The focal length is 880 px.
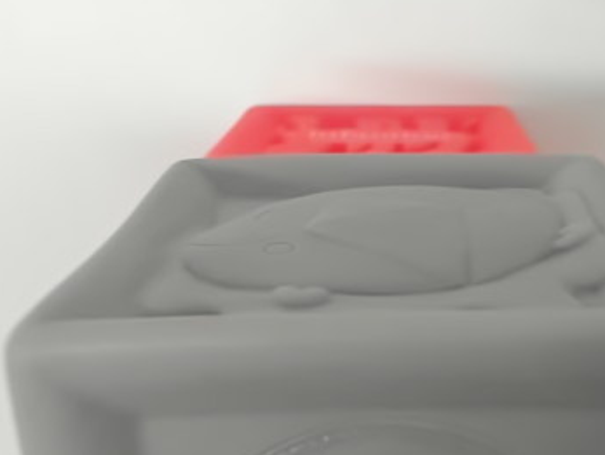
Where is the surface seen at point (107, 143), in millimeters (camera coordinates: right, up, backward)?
(-40, 17, -189)

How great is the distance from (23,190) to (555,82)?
11.3cm

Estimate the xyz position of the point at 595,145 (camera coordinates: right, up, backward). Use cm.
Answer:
(6.1, 1.7, -17.8)

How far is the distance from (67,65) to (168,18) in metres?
0.02

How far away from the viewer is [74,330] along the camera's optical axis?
0.08 m

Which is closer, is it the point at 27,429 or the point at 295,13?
the point at 27,429

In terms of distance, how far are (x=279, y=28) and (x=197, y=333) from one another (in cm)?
11.5

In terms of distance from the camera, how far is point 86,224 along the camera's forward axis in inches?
7.68

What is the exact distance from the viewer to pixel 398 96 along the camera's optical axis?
0.590ft

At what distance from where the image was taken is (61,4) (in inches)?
7.15

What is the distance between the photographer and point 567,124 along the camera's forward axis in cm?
17.8

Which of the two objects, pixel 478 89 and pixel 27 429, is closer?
pixel 27 429

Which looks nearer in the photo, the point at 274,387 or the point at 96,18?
the point at 274,387

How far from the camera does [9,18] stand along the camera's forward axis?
7.23 inches

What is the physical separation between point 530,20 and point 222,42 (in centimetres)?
6.2

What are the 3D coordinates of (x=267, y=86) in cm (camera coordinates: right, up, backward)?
(-0.7, 2.9, -18.2)

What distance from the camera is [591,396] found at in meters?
0.07

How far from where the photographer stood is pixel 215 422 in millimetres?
76

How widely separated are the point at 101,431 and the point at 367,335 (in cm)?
2.4

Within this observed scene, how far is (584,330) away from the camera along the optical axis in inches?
2.85
